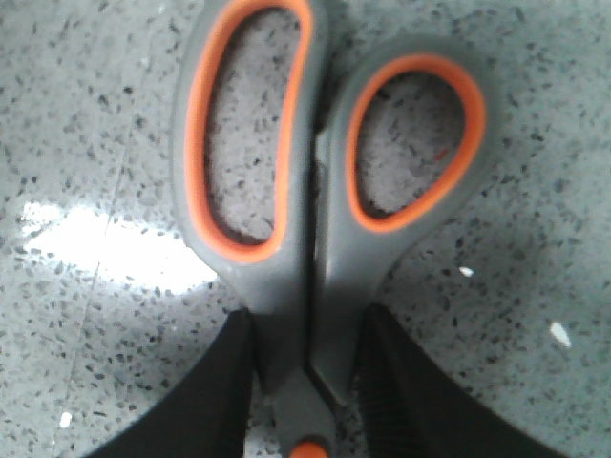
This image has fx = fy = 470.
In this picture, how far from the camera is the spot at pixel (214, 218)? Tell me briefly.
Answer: Around 123mm.
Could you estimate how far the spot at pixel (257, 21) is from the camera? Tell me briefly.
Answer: Maybe 119mm.
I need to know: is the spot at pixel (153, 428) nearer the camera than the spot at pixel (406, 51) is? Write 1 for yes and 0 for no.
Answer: 1
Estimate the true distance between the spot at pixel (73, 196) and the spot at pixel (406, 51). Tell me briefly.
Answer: About 90mm, straight-line.
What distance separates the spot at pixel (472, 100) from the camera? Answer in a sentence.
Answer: Its depth is about 102mm.
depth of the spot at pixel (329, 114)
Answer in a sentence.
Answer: I'd estimate 105mm.
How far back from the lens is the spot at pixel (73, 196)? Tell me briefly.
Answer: About 122mm.
